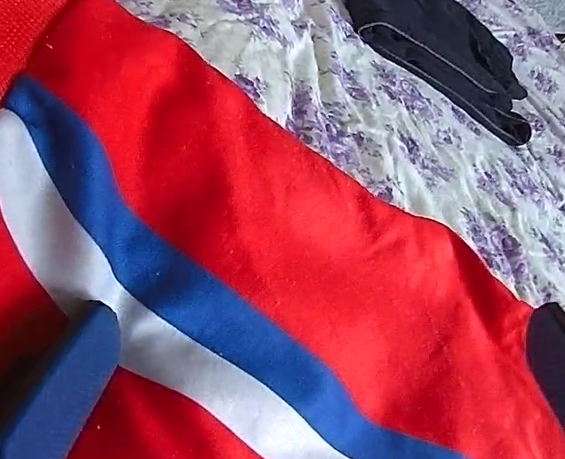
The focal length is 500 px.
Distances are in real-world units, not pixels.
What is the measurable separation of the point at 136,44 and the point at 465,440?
0.608 ft

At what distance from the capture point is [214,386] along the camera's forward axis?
0.386ft

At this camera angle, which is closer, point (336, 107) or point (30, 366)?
point (30, 366)

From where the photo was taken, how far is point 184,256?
0.123m

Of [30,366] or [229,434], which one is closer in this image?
[30,366]

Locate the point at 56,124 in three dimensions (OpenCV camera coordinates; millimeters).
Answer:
(-51, -22, 102)

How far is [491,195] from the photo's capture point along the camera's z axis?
1.276ft

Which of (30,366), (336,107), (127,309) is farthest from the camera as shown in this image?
(336,107)

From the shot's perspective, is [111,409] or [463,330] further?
[463,330]

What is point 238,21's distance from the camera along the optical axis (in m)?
0.268

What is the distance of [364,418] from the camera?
160mm

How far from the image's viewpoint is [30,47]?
103 mm

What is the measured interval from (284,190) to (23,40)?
0.095 meters

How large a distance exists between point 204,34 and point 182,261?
0.158 metres

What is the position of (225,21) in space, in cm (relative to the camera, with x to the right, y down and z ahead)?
(-3.3, -11.5, 25.9)

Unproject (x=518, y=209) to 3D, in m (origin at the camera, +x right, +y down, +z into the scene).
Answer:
(0.202, -0.014, 0.393)

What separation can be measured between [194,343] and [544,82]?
75.6 centimetres

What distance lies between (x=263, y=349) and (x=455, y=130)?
0.356 meters

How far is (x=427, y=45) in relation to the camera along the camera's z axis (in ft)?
1.533

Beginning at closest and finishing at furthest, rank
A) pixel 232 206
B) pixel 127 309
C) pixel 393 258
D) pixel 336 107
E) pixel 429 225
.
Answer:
1. pixel 127 309
2. pixel 232 206
3. pixel 393 258
4. pixel 429 225
5. pixel 336 107

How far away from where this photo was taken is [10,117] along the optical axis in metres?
0.095

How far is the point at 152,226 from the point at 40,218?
0.030 metres

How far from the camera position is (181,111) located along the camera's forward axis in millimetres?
135
